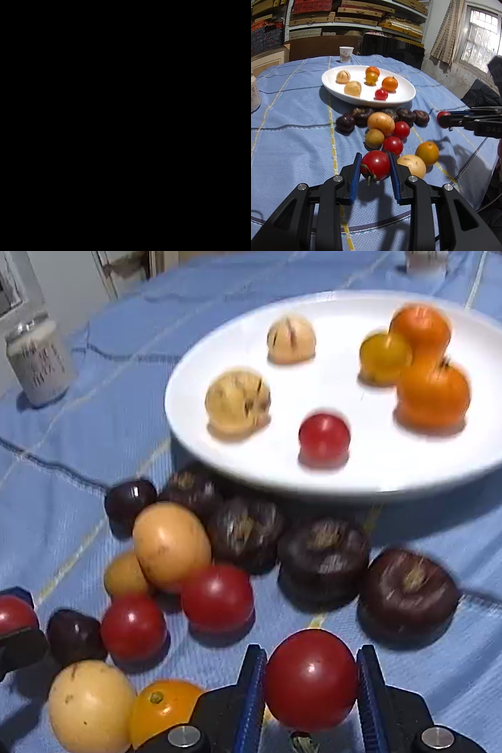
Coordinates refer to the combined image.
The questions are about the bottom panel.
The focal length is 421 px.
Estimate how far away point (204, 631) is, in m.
0.177
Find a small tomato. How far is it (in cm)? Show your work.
Pixel: (324, 435)
Edge pixels: (299, 441), (350, 441)
Size in the image = 350 - 299 = 51 px
Actual size: about 2.8 cm
Distance from the camera = focal length * actual size / size in the image = 421 * 2.8 / 51 = 23.1 cm
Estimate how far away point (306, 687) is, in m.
0.111
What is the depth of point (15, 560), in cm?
23.3
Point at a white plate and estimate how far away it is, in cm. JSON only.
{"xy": [501, 359], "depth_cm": 26.7}
